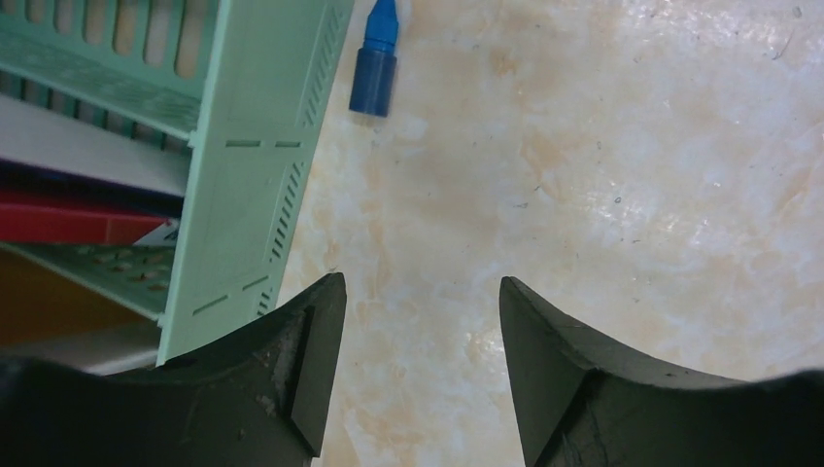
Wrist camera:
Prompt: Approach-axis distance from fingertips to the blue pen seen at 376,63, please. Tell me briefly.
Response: 11.6 centimetres ahead.

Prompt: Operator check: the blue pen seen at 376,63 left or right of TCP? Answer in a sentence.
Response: Pretty sure it's left.

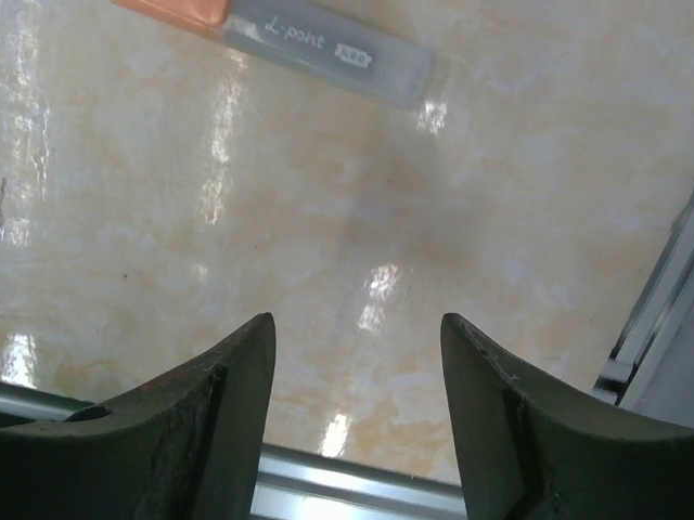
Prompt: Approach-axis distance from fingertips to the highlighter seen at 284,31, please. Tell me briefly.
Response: 10.1 centimetres ahead.

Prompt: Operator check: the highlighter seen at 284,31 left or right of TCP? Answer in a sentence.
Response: Pretty sure it's left.

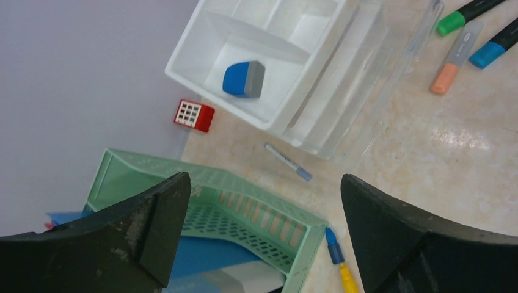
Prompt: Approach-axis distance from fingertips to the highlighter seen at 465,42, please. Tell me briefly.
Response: 29.8 centimetres ahead.

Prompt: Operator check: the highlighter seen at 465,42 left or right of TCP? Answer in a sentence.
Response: Pretty sure it's right.

